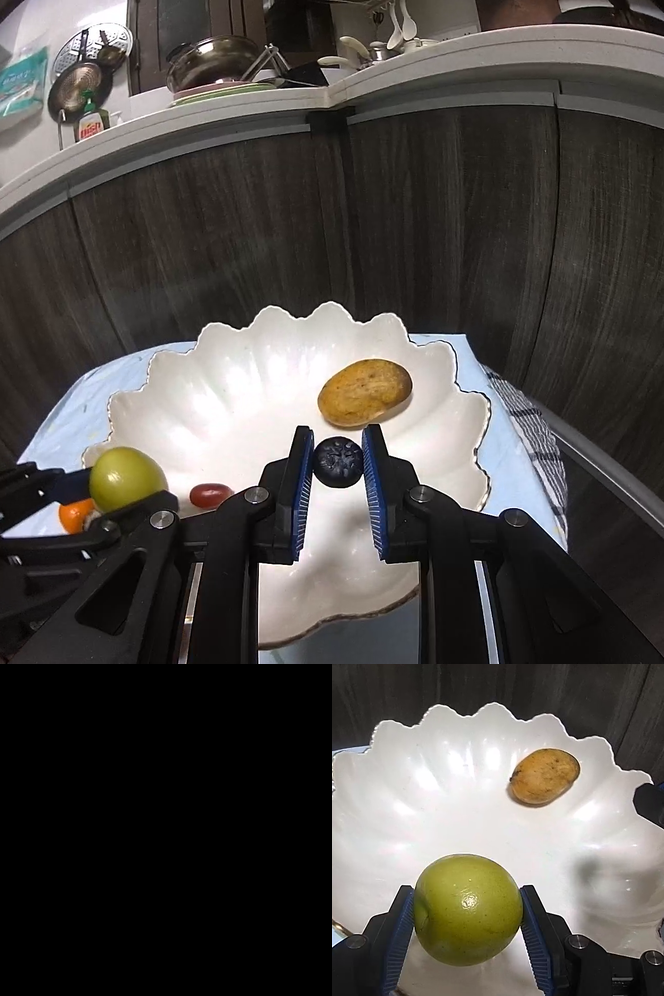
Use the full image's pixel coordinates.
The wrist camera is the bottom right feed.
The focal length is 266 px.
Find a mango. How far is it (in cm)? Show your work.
Pixel: (545, 782)
Opposite edges: (525, 757), (559, 797)
Size in pixels = sqrt((559 - 525)^2 + (797 - 757)^2) = 52 px
Physical size: about 5.1 cm
Depth = focal length * physical size / size in pixels = 266 * 5.1 / 52 = 26.1 cm
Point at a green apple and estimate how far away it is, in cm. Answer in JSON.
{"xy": [468, 909], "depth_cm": 8.6}
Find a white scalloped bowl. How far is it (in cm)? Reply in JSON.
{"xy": [452, 807], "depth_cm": 25.4}
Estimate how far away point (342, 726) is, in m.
0.403
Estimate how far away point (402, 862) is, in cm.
20.3
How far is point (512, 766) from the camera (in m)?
0.277
